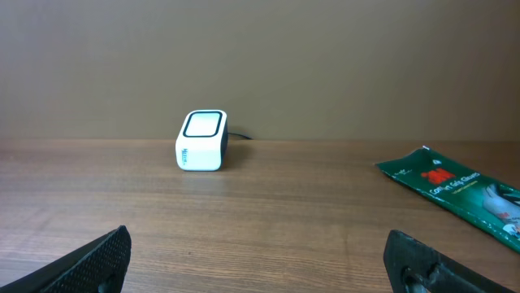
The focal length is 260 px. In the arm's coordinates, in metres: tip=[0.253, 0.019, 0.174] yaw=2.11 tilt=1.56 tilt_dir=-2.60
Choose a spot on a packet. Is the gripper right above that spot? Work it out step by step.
Packet: pixel (474, 195)
Going straight down, the gripper lands: below the image
Gap right in the image: about 0.318 m
Gap up in the image: about 0.255 m
Image right, in the arm's axes = (cos(yaw), sin(yaw)) = (cos(2.11), sin(2.11)) = (-0.513, 0.858)
Image up, in the arm's axes = (-sin(yaw), cos(yaw)) = (-0.858, -0.513)
Move = gap right * image right + gap up * image up = 0.318 * (-0.513, 0.858) + 0.255 * (-0.858, -0.513) = (-0.382, 0.142) m
New position = tip + move = (0.253, 0.019) + (-0.382, 0.142) = (-0.129, 0.161) m
Length of the move = sqrt((-0.382)^2 + 0.142^2) = 0.408 m
Lined up (within 0.02 m)? 0.408 >= 0.02, so no
